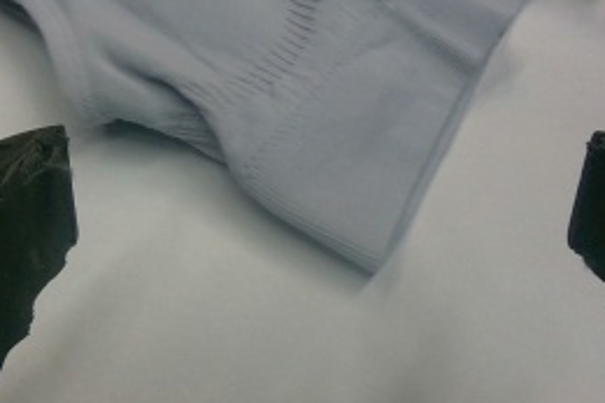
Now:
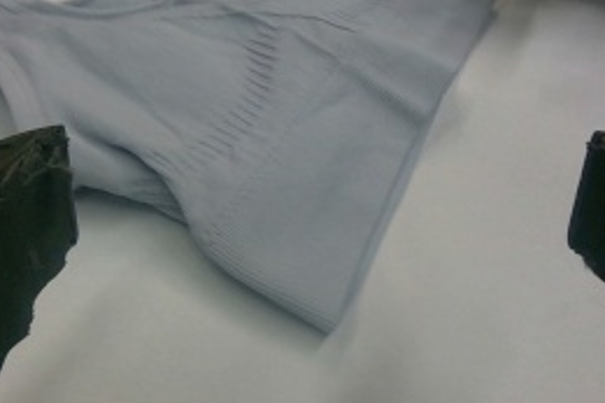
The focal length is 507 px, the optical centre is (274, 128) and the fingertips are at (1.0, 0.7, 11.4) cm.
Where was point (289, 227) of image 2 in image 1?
[331, 166]
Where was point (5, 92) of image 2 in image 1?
[41, 25]
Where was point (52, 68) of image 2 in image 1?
[88, 4]
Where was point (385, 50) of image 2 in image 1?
out of view
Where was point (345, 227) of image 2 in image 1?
[391, 169]
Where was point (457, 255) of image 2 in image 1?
[511, 204]
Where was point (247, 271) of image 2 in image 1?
[288, 206]
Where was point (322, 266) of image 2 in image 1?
[366, 206]
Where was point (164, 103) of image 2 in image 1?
[202, 40]
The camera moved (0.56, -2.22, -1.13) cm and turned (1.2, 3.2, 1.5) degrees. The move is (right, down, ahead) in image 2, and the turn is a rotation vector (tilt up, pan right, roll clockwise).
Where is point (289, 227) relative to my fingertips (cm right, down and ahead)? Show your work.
Same point in image 1: (331, 166)
Lens distortion: small
Without the rotation = (331, 166) rotated by (-1.2, -3.2, -1.5) degrees = (304, 175)
Parallax in y = 175 - 227 = -52 px
Pixels from centre = 175 - 128 = 47 px
Depth = (focal length * move down - pixels from centre * move ahead) / parallax = (507 * (-2.22) - 47 * (-1.13)) / (-52) = (-1125.54 - (-53.11)) / (-52) = -1072.43 / (-52) = 20.6 cm
Right of the camera = (x - centre x) * depth / focal length = (289 - 274) * 20.6 / 507 = 0.6 cm
Down from the camera = (y - centre y) * depth / focal length = (227 - 128) * 20.6 / 507 = 4.0 cm
Offset = (right, down, depth) - fingertips = (0.6, 4.0, 20.6) - (1.0, 0.7, 11.4) = (-0.4, 3.3, 9.2) cm
Is that point where the fingertips would close? no
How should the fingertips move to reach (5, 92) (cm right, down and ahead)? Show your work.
Same point in image 1: (41, 25)
Lens distortion: small
Without the rotation = (41, 25) rotated by (-1.2, -3.2, -1.5) degrees = (4, 40)
Parallax in y = 40 - 92 = -52 px
Pixels from centre = 40 - 128 = -88 px
Depth = (focal length * move down - pixels from centre * move ahead) / parallax = (507 * (-2.22) - (-88) * (-1.13)) / (-52) = (-1125.54 - 99.44) / (-52) = -1224.98 / (-52) = 23.6 cm
Right of the camera = (x - centre x) * depth / focal length = (5 - 274) * 23.6 / 507 = -12.5 cm
Down from the camera = (y - centre y) * depth / focal length = (92 - 128) * 23.6 / 507 = -1.7 cm
Offset = (right, down, depth) - fingertips = (-12.5, -1.7, 23.6) - (1.0, 0.7, 11.4) = (-13.5, -2.4, 12.2) cm
Is that point where the fingertips would close? no
